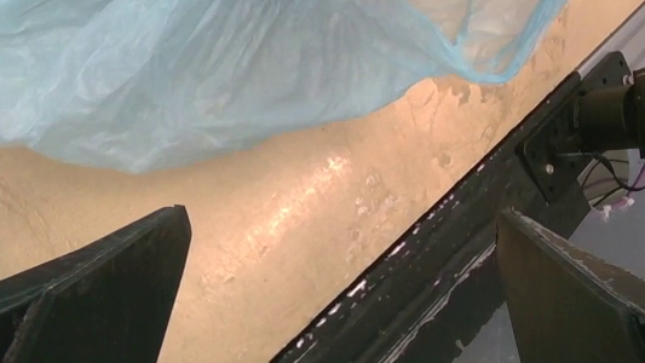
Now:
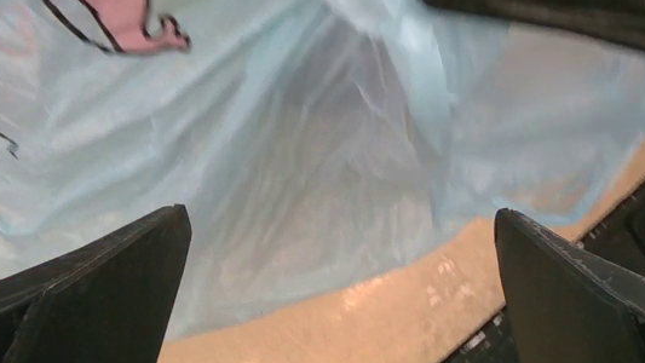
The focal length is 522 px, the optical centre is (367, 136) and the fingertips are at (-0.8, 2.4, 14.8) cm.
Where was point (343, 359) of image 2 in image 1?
[277, 268]
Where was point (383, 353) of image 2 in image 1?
[314, 261]
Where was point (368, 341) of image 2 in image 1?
[301, 250]
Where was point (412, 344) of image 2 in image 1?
[341, 252]
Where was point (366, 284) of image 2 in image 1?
[299, 191]
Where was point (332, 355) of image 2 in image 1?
[267, 263]
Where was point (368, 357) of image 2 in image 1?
[301, 265]
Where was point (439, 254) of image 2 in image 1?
[366, 166]
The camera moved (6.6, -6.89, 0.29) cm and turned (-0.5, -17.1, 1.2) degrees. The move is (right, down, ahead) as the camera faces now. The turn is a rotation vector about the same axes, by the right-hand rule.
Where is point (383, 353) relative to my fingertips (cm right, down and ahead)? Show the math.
In image 1: (314, 261)
Lens distortion: small
Corrected for the turn = (314, 261) rotated by (0.5, 17.1, -1.2) degrees = (474, 257)
Disparity in y = 257 − 353 = -96 px
Pixels from centre = 257 − 136 = 121 px
Depth = (focal length × move down − pixels from centre × move ahead) ÷ disparity = (522 × (-6.89) − 121 × 0.29) ÷ (-96) = (-3596.58 − 35.09) ÷ (-96) = -3631.67 ÷ (-96) = 37.8 cm
Right of the camera ≈ 1.1 cm
Down from the camera ≈ 15.9 cm
Offset = (right, down, depth) − fingertips = (1.1, 15.9, 37.8) − (-0.8, 2.4, 14.8) = (1.9, 13.5, 23.0) cm
If I closed now, would that point be between the fingertips? no
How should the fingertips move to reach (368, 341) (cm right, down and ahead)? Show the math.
In image 1: (301, 250)
Lens distortion: small
Corrected for the turn = (301, 250) rotated by (0.5, 17.1, -1.2) degrees = (460, 246)
Disparity in y = 246 − 341 = -95 px
Pixels from centre = 246 − 136 = 110 px
Depth = (focal length × move down − pixels from centre × move ahead) ÷ disparity = (522 × (-6.89) − 110 × 0.29) ÷ (-95) = (-3596.58 − 31.9) ÷ (-95) = -3628.48 ÷ (-95) = 38.2 cm
Right of the camera = (x − centre x) × depth ÷ focal length = (368 − 367) × 38.2 ÷ 522 = 0.1 cm
Down from the camera = (y − centre y) × depth ÷ focal length = (341 − 136) × 38.2 ÷ 522 = 15.0 cm
Offset = (right, down, depth) − fingertips = (0.1, 15.0, 38.2) − (-0.8, 2.4, 14.8) = (0.9, 12.6, 23.4) cm
If I closed now, would that point be between the fingertips? no
